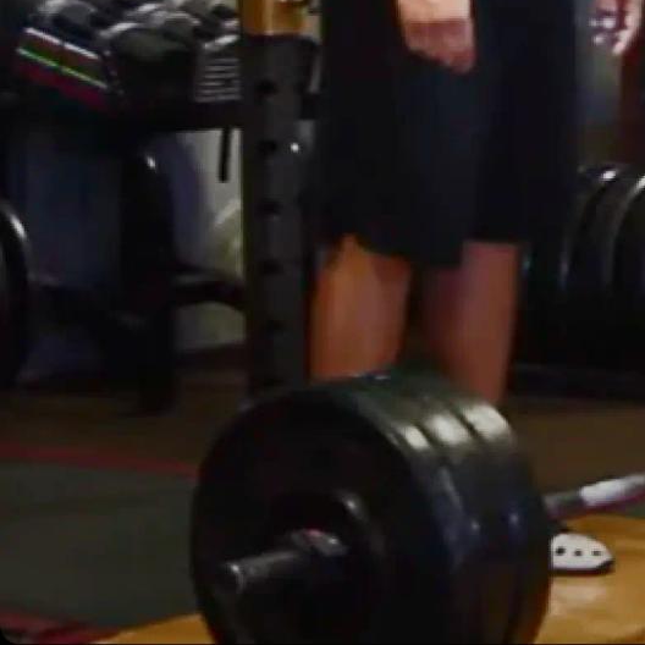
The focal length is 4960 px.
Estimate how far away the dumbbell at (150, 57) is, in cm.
796.5
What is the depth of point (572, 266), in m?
8.256
